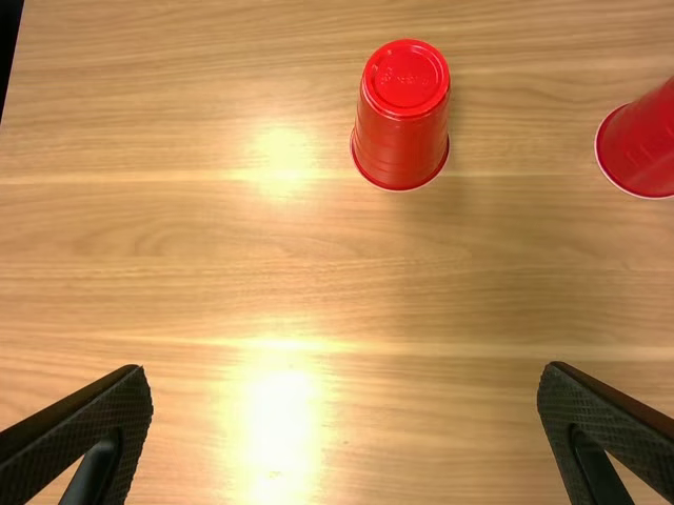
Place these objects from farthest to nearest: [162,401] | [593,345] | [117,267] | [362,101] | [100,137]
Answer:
1. [100,137]
2. [117,267]
3. [162,401]
4. [593,345]
5. [362,101]

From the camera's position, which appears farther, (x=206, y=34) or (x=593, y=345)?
(x=206, y=34)

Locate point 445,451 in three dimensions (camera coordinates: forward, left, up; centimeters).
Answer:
(34.9, -9.0, -17.2)

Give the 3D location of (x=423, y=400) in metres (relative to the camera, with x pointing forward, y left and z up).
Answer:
(0.358, -0.073, -0.131)

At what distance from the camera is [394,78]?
292 mm

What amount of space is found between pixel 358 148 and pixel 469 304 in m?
0.172

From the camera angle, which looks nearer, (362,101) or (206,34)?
(362,101)

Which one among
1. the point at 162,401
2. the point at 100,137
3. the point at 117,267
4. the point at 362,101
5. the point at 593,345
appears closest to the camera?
the point at 362,101

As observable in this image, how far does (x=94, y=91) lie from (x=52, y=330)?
255mm

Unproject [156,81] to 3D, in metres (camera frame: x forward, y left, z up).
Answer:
(0.435, 0.196, 0.180)

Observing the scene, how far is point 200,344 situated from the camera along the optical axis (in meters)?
0.383

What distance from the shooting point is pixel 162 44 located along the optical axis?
1.450 feet

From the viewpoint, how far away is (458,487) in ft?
1.126

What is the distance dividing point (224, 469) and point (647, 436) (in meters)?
0.375

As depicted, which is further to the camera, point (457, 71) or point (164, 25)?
point (164, 25)

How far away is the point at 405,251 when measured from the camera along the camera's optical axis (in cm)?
38.1

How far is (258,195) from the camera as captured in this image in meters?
0.403

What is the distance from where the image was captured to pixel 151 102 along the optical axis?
16.97 inches

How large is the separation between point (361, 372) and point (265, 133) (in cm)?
25.0

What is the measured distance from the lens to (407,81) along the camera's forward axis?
0.291 metres

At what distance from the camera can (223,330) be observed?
383mm

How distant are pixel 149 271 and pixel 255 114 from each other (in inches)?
7.46

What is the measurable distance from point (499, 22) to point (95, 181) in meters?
0.444
